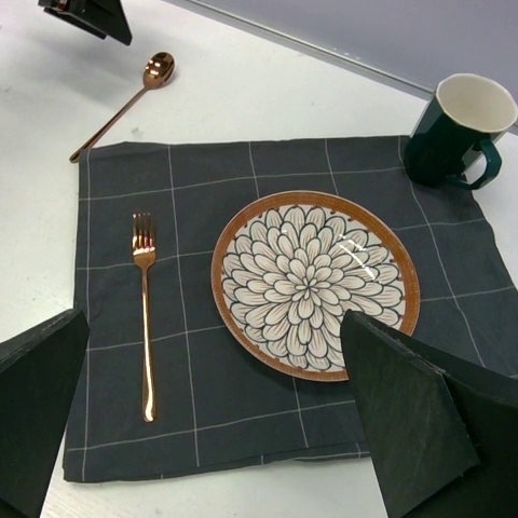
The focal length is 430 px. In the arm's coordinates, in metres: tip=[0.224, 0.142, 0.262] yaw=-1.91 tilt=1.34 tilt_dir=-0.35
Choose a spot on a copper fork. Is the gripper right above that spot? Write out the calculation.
Copper fork: pixel (145, 324)
Going straight down, the gripper lands at: (201, 415)
Gap right in the picture ~ -0.057 m
Gap up in the picture ~ 0.085 m
Picture right, in the arm's axes = (cos(yaw), sin(yaw)) = (cos(-1.91), sin(-1.91)) = (-0.333, -0.943)
Picture up, in the arm's axes = (-sin(yaw), cos(yaw)) = (0.943, -0.333)
Move = gap right * picture right + gap up * picture up = -0.057 * (-0.333, -0.943) + 0.085 * (0.943, -0.333) = (0.099, 0.025) m
Goal = tip + move = (0.224, 0.142) + (0.099, 0.025) = (0.323, 0.167) m
Length of the move = sqrt(0.099**2 + 0.025**2) = 0.102 m
Lined up (within 0.02 m)? 0.102 >= 0.02, so no
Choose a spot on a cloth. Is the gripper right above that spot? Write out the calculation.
Cloth: pixel (193, 421)
Going straight down, the gripper lands at: (201, 415)
Gap right in the picture ~ -0.007 m
Gap up in the picture ~ -0.005 m
Picture right, in the arm's axes = (cos(yaw), sin(yaw)) = (cos(-1.91), sin(-1.91)) = (-0.333, -0.943)
Picture up, in the arm's axes = (-sin(yaw), cos(yaw)) = (0.943, -0.333)
Move = gap right * picture right + gap up * picture up = -0.007 * (-0.333, -0.943) + (-0.005) * (0.943, -0.333) = (-0.002, 0.008) m
Goal = tip + move = (0.224, 0.142) + (-0.002, 0.008) = (0.222, 0.150) m
Length of the move = sqrt((-0.002)**2 + 0.008**2) = 0.008 m
Lined up (within 0.02 m)? 0.008 < 0.02, so yes
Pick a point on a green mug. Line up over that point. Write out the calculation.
Green mug: pixel (458, 131)
Going straight down, the gripper lands at: (201, 415)
Gap right in the picture ~ 0.255 m
Gap up in the picture ~ 0.263 m
Picture right, in the arm's axes = (cos(yaw), sin(yaw)) = (cos(-1.91), sin(-1.91)) = (-0.333, -0.943)
Picture up, in the arm's axes = (-sin(yaw), cos(yaw)) = (0.943, -0.333)
Move = gap right * picture right + gap up * picture up = 0.255 * (-0.333, -0.943) + 0.263 * (0.943, -0.333) = (0.163, -0.328) m
Goal = tip + move = (0.224, 0.142) + (0.163, -0.328) = (0.387, -0.186) m
Length of the move = sqrt(0.163**2 + (-0.328)**2) = 0.366 m
Lined up before the move (within 0.02 m)? 0.366 >= 0.02, so no
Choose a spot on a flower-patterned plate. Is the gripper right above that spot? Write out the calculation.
Flower-patterned plate: pixel (314, 284)
Going straight down, the gripper lands at: (201, 415)
Gap right in the picture ~ 0.114 m
Gap up in the picture ~ 0.129 m
Picture right, in the arm's axes = (cos(yaw), sin(yaw)) = (cos(-1.91), sin(-1.91)) = (-0.333, -0.943)
Picture up, in the arm's axes = (-sin(yaw), cos(yaw)) = (0.943, -0.333)
Move = gap right * picture right + gap up * picture up = 0.114 * (-0.333, -0.943) + 0.129 * (0.943, -0.333) = (0.084, -0.150) m
Goal = tip + move = (0.224, 0.142) + (0.084, -0.150) = (0.308, -0.008) m
Length of the move = sqrt(0.084**2 + (-0.150)**2) = 0.172 m
Lined up (within 0.02 m)? 0.172 >= 0.02, so no
